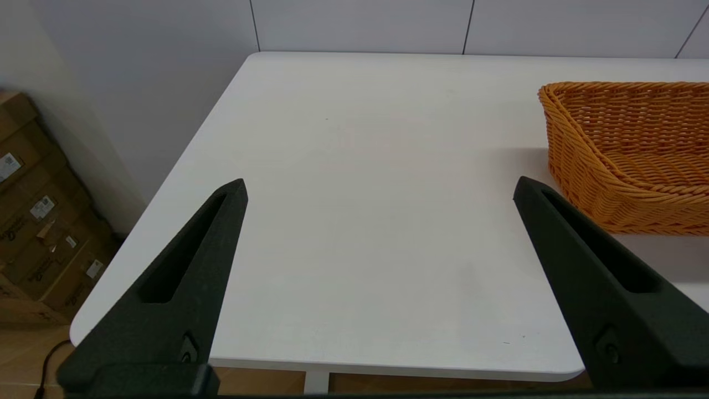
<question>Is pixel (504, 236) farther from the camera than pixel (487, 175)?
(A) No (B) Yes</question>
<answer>A</answer>
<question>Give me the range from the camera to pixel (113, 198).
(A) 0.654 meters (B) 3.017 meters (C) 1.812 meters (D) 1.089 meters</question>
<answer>D</answer>
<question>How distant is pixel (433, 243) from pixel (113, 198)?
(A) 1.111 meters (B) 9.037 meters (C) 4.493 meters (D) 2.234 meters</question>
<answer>A</answer>
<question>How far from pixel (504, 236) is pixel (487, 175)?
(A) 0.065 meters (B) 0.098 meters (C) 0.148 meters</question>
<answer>B</answer>
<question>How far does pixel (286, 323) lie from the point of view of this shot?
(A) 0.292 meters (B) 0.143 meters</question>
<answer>A</answer>
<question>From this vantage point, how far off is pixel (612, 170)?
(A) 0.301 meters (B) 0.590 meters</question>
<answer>A</answer>
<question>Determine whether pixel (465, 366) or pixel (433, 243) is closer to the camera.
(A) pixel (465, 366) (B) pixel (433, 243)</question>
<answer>A</answer>
